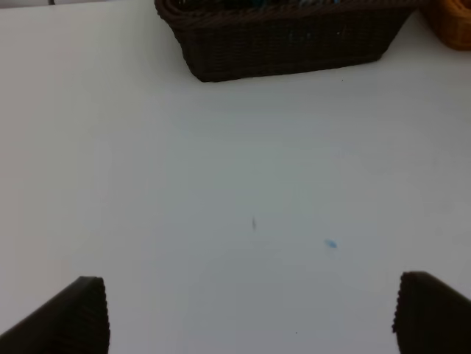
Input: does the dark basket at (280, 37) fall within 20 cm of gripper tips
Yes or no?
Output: No.
